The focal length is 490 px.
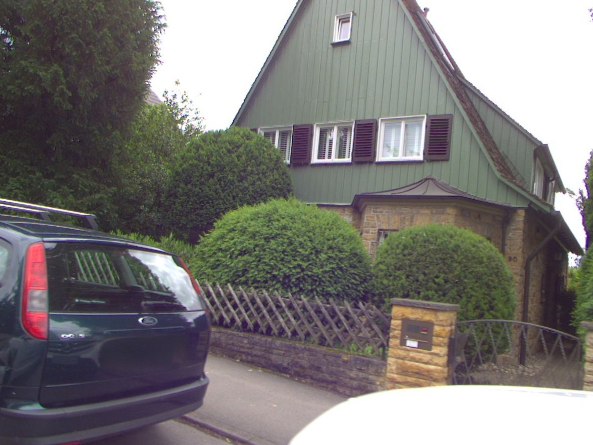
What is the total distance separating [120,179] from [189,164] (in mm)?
1870

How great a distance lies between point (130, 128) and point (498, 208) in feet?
28.7

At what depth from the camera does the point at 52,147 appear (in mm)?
11084

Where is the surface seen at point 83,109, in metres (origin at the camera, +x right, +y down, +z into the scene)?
(-4.38, -2.23, 10.51)

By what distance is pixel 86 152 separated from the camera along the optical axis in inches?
471

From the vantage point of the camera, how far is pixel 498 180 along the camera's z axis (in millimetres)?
10614

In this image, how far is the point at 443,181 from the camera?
11.3m

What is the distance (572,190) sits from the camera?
56.9 ft

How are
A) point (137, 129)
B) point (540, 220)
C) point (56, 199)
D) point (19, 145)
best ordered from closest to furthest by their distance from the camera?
point (56, 199) < point (19, 145) < point (540, 220) < point (137, 129)

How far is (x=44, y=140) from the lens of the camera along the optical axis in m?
11.6

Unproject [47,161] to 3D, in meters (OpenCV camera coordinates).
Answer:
(-5.71, -1.33, 11.63)

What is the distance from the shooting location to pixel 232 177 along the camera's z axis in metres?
11.1

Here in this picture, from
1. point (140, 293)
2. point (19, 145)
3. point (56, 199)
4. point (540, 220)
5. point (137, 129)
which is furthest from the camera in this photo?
point (137, 129)

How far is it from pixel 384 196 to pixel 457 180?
198 cm

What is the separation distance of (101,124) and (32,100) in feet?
4.67

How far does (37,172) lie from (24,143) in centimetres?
65

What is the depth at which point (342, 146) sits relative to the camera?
42.9 feet

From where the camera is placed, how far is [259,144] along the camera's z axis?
1185 centimetres

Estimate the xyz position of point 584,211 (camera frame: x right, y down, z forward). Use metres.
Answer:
(8.79, -0.31, 14.88)

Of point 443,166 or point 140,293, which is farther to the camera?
point 443,166

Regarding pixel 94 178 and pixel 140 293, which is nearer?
pixel 140 293

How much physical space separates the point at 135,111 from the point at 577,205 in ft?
49.3

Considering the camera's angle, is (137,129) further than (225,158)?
Yes
